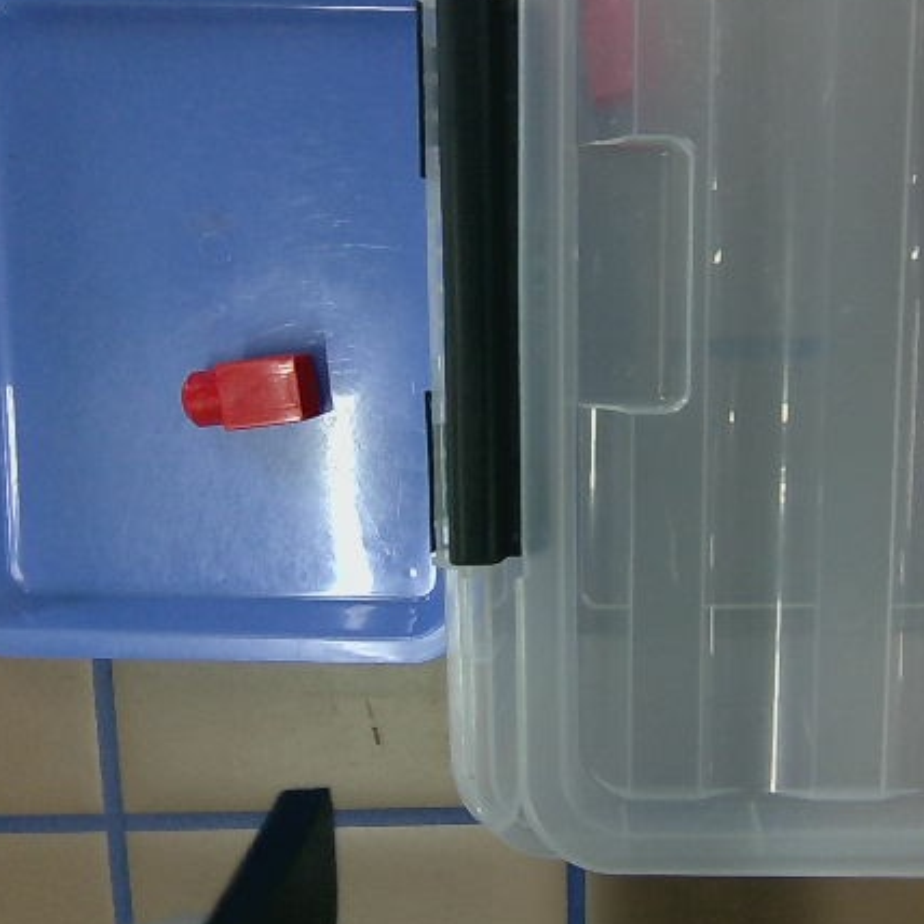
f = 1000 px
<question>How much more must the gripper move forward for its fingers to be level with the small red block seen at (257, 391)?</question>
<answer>30.5 cm.</answer>
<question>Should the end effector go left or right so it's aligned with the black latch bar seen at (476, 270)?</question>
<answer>Left.</answer>
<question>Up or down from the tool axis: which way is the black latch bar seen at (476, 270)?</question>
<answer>Up.</answer>
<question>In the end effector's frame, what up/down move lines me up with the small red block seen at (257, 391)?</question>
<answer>Up: 4.7 cm.</answer>
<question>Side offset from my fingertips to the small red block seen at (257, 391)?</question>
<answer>Left: 15.4 cm.</answer>
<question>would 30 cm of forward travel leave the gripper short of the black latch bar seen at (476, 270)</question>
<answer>No.</answer>
